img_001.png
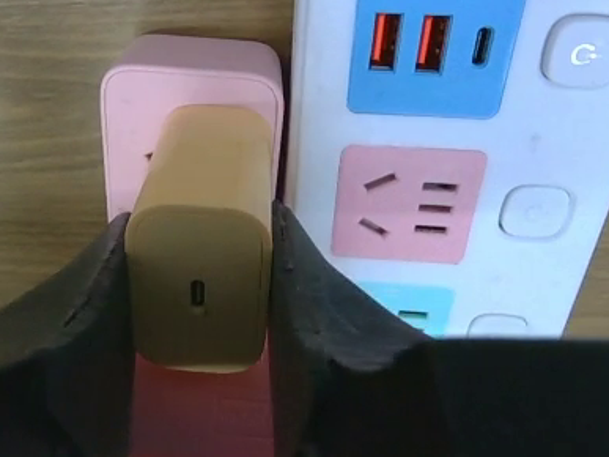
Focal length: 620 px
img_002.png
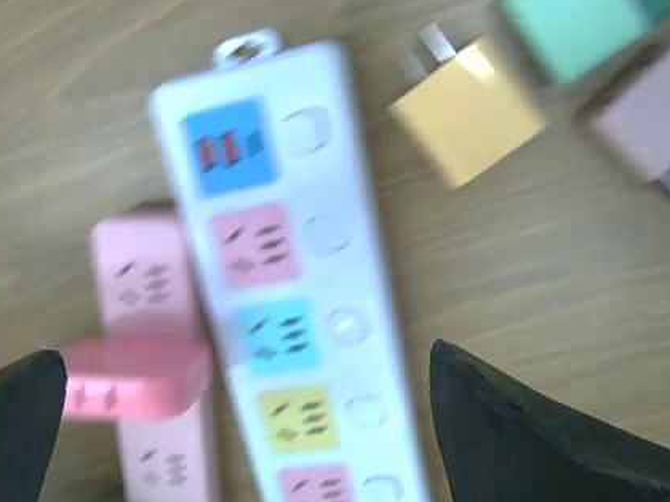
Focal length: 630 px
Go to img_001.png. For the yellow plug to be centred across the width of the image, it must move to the right.
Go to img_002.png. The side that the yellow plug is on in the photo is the right.
